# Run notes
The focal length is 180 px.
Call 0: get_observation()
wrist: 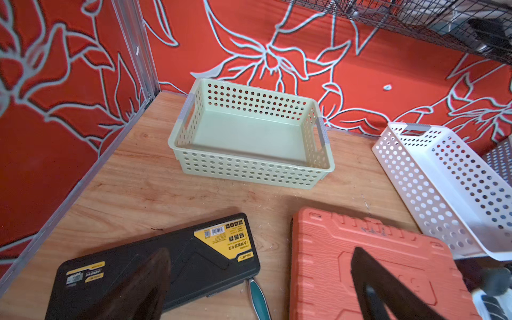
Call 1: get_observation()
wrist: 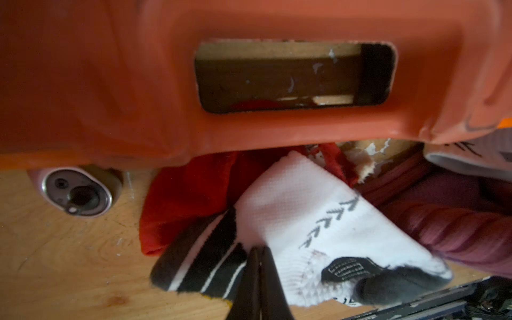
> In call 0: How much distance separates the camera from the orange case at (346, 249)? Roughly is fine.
0.27 metres
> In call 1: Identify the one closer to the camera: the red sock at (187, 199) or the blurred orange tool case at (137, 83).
the blurred orange tool case
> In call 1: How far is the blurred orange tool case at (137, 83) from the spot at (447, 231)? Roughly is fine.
0.16 metres
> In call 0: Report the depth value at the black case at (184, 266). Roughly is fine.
0.25 metres
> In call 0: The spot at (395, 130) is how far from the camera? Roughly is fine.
0.47 metres
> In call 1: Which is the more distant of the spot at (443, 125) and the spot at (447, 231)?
the spot at (447, 231)
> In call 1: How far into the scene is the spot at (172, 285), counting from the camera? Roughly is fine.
0.09 metres
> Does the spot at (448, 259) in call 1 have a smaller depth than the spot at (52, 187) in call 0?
yes
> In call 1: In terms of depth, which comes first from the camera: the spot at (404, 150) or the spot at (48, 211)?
the spot at (48, 211)
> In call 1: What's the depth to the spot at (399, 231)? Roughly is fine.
0.10 metres
